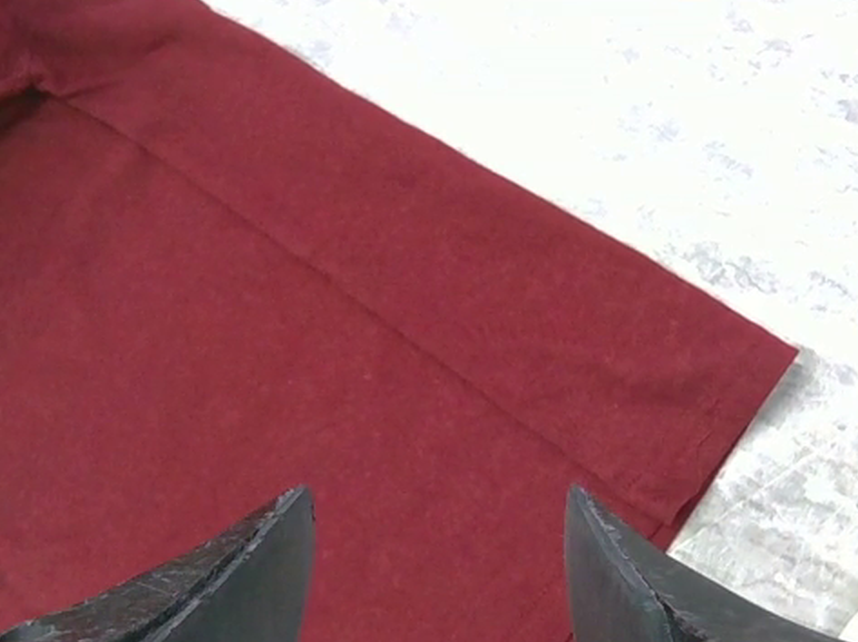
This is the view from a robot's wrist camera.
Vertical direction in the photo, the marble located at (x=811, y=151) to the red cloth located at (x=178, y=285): down.
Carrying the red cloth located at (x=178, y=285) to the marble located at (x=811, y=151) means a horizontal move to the right in the frame.
